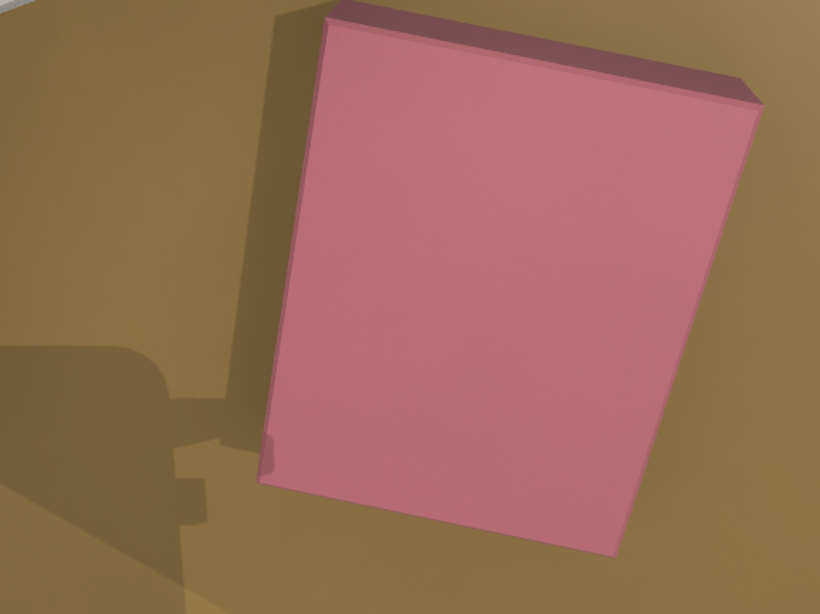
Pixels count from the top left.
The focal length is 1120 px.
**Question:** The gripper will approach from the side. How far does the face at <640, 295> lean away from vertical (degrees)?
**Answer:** 90

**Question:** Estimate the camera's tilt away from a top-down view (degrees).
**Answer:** 24

